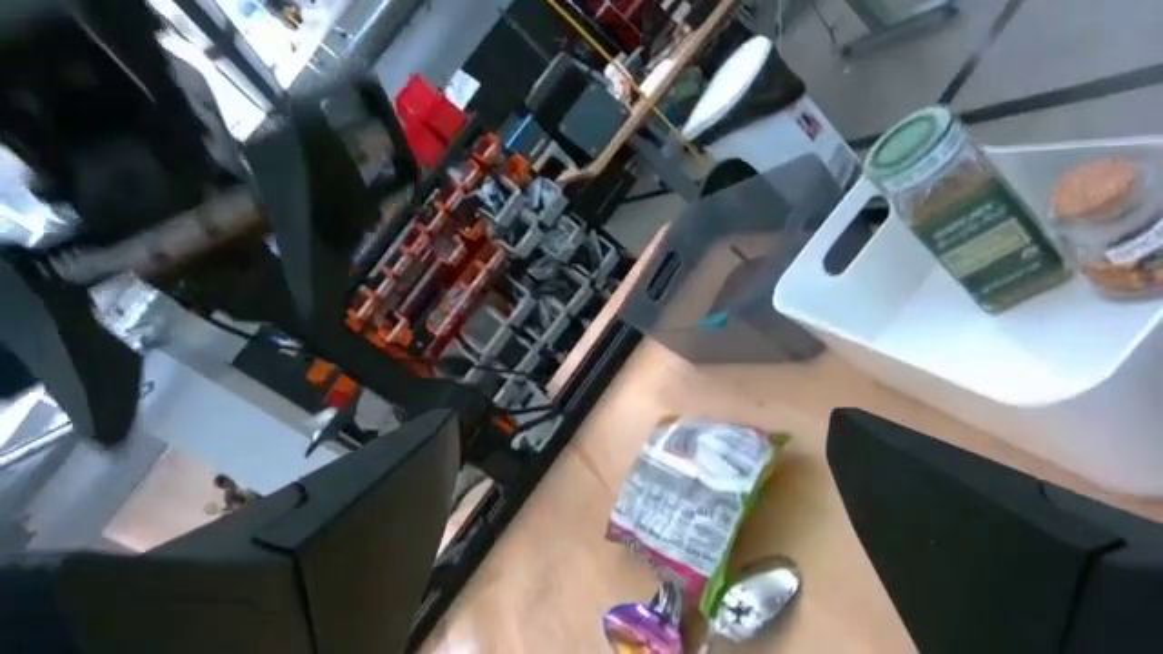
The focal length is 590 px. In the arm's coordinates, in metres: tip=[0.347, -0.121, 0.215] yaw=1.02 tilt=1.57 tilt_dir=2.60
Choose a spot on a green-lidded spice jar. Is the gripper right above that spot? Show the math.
Green-lidded spice jar: pixel (960, 206)
Going straight down, the gripper lands: below the image
Offset right in the image ~ 0.117 m
Offset up in the image ~ 0.184 m
Image right, in the arm's axes = (cos(yaw), sin(yaw)) = (cos(1.02), sin(1.02)) = (0.523, 0.852)
Image up, in the arm's axes = (-sin(yaw), cos(yaw)) = (-0.852, 0.523)
Move = offset right * image right + offset up * image up = 0.117 * (0.523, 0.852) + 0.184 * (-0.852, 0.523) = (-0.096, 0.196) m
New position = tip + move = (0.347, -0.121) + (-0.096, 0.196) = (0.251, 0.075) m
Length of the move = sqrt((-0.096)**2 + 0.196**2) = 0.218 m
Lined up (within 0.02 m)? 0.218 >= 0.02, so no
